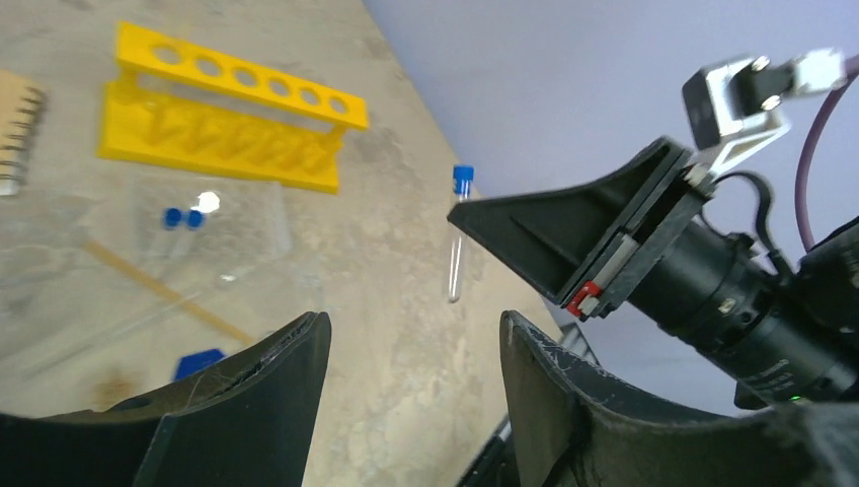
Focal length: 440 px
If the photo were read like a map with north at the top, which of the tan spiral-bound notebook or the test tube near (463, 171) would be further south?
The test tube.

To hold on to the tan spiral-bound notebook with a single half-width crop, which side should I cut away, left or right?
Right.

In a mirror-image copy of this picture, where would the tan spiral-bound notebook be relative to the test tube: left or right?
Right.

